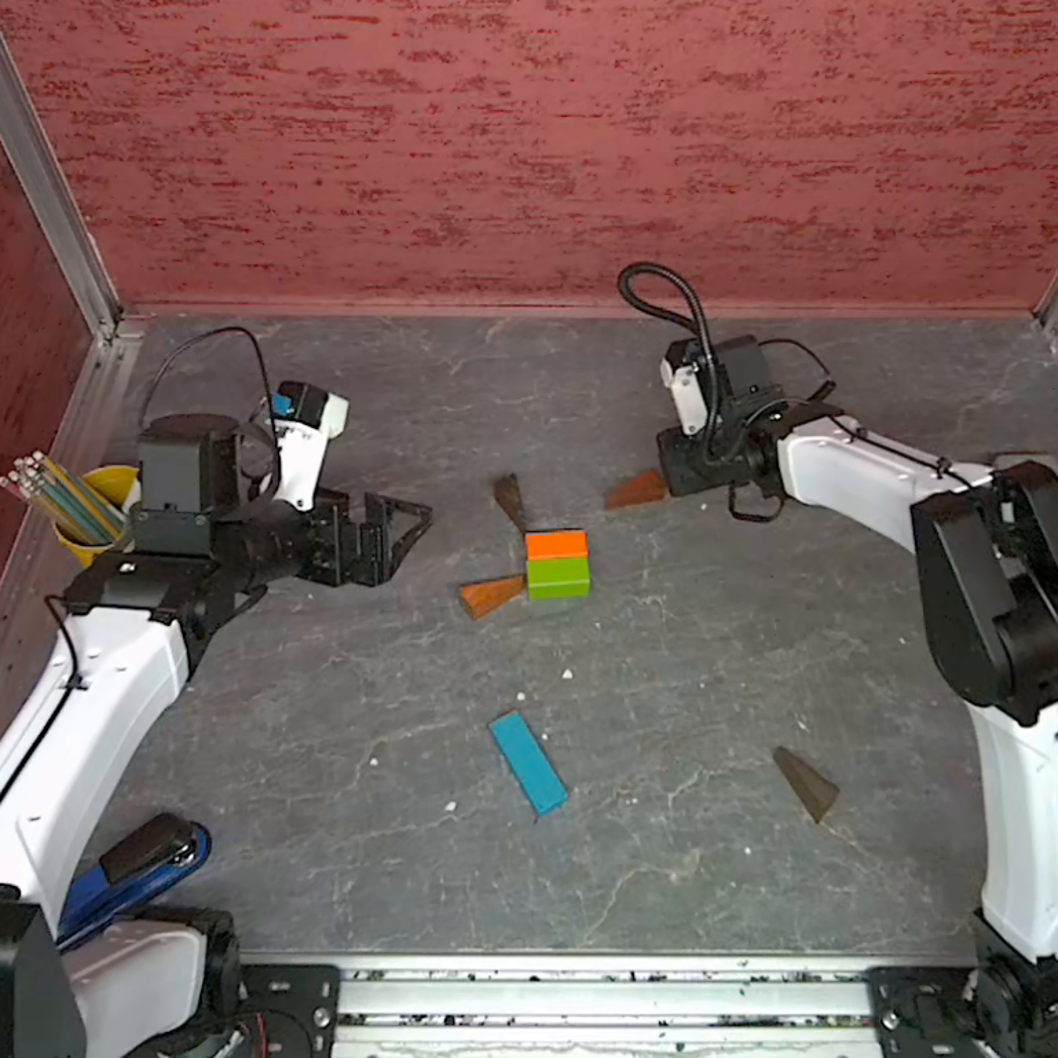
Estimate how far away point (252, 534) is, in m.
0.696
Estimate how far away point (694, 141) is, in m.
1.058
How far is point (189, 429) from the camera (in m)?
0.648
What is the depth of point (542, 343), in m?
1.210
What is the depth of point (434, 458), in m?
1.098
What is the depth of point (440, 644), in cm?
95.4
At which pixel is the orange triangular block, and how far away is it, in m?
(480, 599), 0.960 m
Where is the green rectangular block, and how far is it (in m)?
(545, 578), 0.968 m
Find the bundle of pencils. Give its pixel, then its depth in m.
(73, 500), 0.891 m
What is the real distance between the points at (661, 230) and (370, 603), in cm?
53.3
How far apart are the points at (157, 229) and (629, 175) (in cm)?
55.5
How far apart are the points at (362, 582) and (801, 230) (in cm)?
69.4
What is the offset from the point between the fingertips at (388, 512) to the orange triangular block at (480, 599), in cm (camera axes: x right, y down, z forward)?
6.9, 9.8, 13.5
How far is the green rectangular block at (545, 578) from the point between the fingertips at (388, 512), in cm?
21.0
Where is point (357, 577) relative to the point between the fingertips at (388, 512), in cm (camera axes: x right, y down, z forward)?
-1.0, 3.9, -8.7
